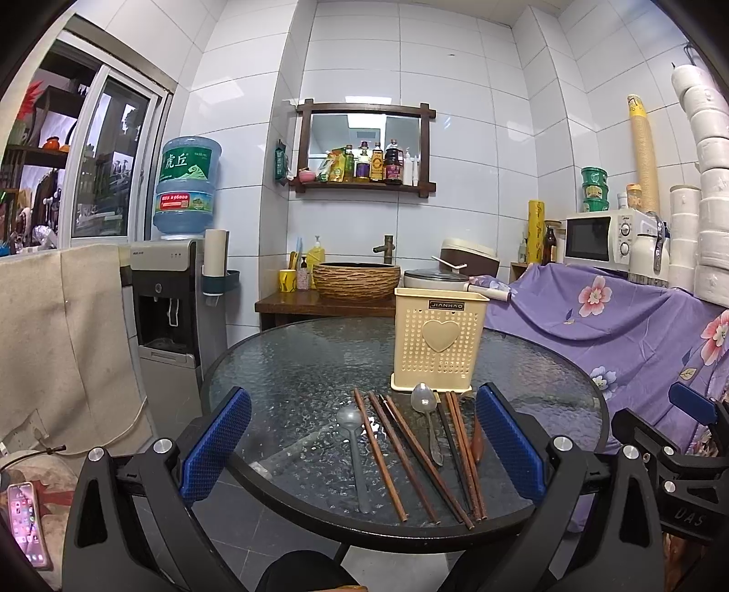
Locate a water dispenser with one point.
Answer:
(173,292)

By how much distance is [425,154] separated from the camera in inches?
52.16

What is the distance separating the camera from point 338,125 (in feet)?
4.353

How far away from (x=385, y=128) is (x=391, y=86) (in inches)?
12.20

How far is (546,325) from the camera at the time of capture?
0.864 m

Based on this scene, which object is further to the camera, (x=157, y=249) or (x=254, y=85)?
(x=254, y=85)

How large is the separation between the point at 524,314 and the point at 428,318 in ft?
2.423

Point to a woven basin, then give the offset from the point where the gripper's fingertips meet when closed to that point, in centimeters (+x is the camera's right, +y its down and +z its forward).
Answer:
(356,280), offset (-3.0, -13.2, 93.4)

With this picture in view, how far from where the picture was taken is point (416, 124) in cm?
132.2

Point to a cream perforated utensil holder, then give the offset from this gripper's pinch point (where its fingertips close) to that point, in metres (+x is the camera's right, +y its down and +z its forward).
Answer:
[438,346], offset (0.111, 0.026, 0.274)

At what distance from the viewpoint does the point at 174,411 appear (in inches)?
35.58

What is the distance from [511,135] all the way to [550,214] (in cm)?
55.6

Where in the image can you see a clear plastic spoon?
(353, 442)

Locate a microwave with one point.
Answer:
[602, 237]

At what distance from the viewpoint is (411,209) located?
1420mm

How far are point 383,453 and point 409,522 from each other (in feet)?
0.327

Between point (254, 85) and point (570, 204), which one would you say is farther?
point (570, 204)

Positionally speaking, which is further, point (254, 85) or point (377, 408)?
point (254, 85)

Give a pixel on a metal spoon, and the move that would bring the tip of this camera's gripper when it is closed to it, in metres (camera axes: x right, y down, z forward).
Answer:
[426, 410], offset (0.087, 0.109, 0.230)

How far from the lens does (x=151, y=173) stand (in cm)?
84.3

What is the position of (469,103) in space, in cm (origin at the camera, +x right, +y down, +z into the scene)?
(63.6, -122.9, 127.5)

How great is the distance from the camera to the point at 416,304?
39.4cm

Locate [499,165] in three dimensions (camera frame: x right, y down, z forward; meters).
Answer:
(0.794, -0.827, 1.355)
